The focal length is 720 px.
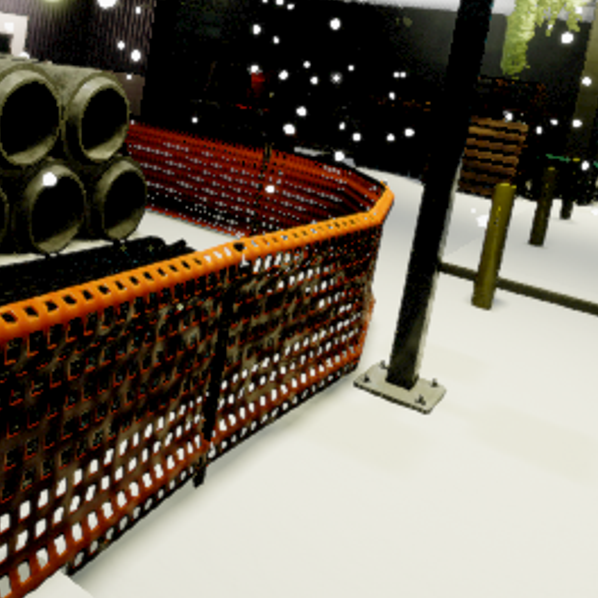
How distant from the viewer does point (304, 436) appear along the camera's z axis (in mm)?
4667

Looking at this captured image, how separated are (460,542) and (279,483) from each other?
2.90 feet

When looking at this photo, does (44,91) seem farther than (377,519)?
Yes

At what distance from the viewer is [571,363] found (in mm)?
7153

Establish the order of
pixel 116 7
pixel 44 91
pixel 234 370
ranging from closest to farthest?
1. pixel 234 370
2. pixel 44 91
3. pixel 116 7

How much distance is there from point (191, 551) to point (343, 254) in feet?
7.17

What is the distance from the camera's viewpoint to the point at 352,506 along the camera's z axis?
4.08 meters

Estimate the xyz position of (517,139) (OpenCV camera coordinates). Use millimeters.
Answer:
(4973, -3851, 17831)

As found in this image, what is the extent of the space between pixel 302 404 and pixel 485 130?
14.6 m

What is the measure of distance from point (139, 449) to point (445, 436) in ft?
8.04

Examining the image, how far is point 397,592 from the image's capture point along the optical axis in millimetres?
3525

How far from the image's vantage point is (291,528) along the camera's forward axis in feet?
12.3

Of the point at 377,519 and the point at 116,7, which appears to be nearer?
the point at 377,519

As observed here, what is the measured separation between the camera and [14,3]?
1455 cm

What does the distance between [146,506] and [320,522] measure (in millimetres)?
847

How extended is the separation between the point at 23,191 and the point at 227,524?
4.08 meters

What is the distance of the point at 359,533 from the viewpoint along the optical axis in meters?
3.89

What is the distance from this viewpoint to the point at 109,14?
54.7ft

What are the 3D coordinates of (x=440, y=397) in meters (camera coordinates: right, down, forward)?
(0.93, 0.63, 5.64)

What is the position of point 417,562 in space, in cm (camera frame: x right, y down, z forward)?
(48, 114, 379)

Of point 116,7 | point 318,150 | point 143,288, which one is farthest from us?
point 318,150

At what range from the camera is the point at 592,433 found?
573 centimetres
